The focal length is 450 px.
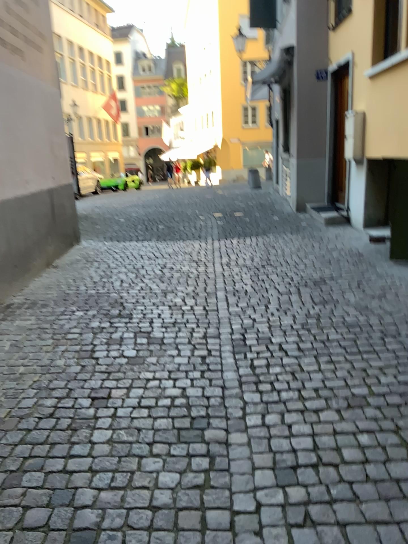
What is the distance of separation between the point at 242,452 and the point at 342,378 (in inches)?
30.8

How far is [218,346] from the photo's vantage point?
297 centimetres

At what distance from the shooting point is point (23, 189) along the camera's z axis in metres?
4.78

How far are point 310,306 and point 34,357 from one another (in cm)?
203

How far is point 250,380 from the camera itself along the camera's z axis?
2514 mm

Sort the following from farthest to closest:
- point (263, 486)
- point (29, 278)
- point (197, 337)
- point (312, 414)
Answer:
point (29, 278)
point (197, 337)
point (312, 414)
point (263, 486)

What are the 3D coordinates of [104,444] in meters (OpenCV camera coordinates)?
(-0.45, 0.80, 2.04)

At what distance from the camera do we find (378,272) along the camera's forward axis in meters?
4.16

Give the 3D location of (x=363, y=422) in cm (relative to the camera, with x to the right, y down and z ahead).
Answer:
(73, 71, 204)

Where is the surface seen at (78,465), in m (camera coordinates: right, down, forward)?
(-0.53, 0.84, 1.90)

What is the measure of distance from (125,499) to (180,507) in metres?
0.22

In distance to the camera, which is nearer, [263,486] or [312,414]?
[263,486]

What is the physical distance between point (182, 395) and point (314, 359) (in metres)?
0.82

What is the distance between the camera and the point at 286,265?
4.66 meters

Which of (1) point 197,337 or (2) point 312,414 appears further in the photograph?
(1) point 197,337

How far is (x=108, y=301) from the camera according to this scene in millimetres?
3895

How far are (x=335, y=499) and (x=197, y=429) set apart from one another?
2.31ft

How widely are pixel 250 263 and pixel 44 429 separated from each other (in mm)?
3097

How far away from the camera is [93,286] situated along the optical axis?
4.32 meters

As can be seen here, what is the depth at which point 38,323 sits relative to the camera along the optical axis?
3477mm

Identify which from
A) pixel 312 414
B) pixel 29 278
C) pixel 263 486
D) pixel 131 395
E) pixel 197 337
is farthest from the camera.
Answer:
pixel 29 278

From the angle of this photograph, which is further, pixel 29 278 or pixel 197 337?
pixel 29 278

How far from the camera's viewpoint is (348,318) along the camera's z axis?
126 inches
